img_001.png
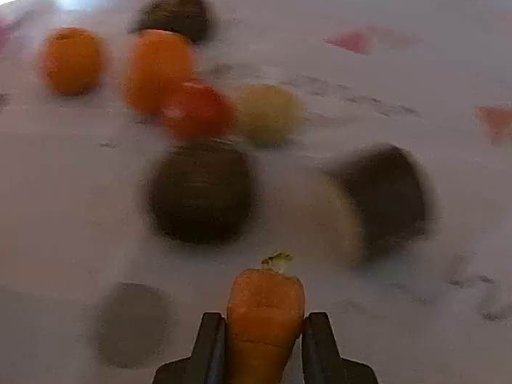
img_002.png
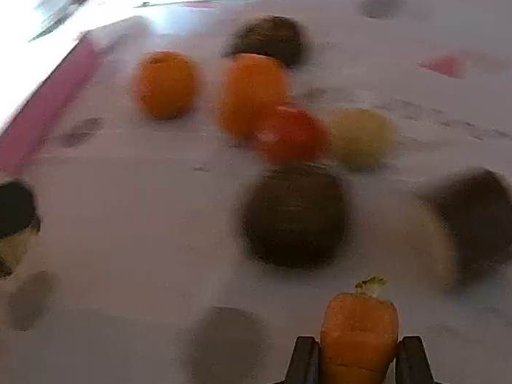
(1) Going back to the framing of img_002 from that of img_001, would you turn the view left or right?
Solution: left
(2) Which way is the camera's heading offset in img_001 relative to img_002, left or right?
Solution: right
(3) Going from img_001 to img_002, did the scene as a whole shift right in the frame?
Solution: yes
